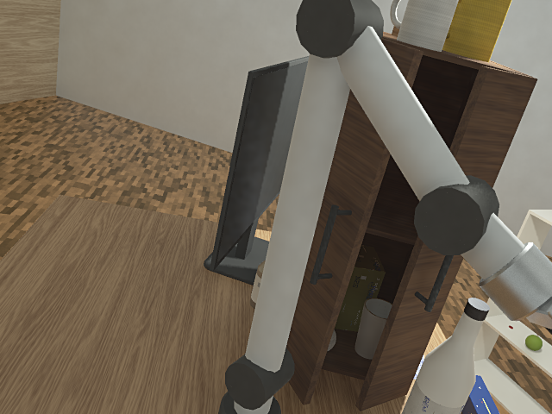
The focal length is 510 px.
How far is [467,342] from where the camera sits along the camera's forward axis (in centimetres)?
68.7

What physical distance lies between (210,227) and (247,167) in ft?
1.536

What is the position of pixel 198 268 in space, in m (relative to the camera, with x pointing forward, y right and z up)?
(1.181, -0.178, -0.142)

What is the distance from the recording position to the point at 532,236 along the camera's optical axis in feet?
6.922

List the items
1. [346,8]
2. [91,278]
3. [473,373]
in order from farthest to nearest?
[91,278] > [473,373] > [346,8]

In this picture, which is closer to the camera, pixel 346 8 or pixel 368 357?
pixel 346 8

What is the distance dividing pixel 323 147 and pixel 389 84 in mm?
110

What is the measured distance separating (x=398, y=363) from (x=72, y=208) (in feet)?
2.938

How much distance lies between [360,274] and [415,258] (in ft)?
0.878

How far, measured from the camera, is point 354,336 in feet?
3.445

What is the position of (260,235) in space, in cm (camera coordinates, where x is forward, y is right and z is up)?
(140.6, -4.4, -7.8)

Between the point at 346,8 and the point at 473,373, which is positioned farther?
the point at 473,373

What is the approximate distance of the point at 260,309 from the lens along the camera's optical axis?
697mm

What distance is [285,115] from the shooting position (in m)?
1.141

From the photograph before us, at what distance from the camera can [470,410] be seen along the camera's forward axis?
0.893 metres

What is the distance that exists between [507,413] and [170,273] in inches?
67.56

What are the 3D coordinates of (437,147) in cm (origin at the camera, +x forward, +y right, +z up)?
(52.9, 17.1, 6.4)

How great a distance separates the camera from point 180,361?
0.893m

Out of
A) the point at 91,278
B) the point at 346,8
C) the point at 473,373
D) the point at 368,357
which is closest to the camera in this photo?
the point at 346,8

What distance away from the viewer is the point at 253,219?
1.147 metres

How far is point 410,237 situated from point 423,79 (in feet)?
1.225

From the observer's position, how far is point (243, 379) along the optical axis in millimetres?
727
